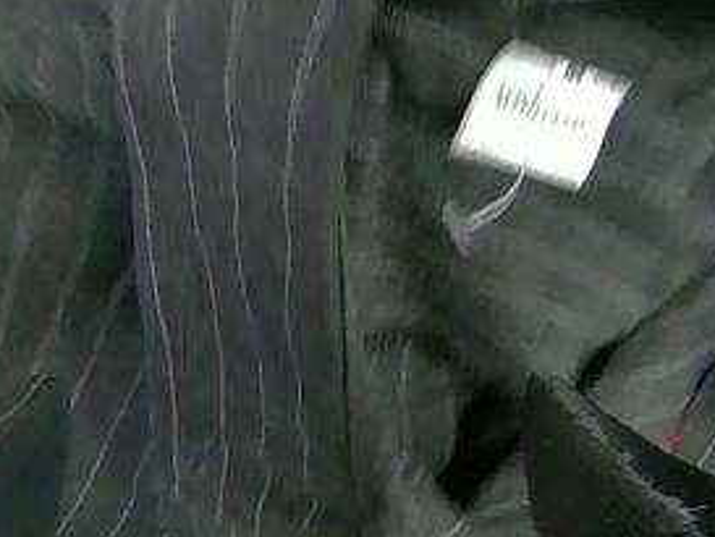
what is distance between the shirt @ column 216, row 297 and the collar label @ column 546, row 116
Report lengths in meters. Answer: ~0.063 m
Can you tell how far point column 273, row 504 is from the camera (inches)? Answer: ~6.1 in
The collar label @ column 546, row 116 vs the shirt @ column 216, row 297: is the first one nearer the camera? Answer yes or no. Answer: no
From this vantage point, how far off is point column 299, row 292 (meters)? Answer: ~0.130 m
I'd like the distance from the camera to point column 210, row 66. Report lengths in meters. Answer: ~0.127 m
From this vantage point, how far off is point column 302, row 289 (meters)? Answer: ~0.130 m
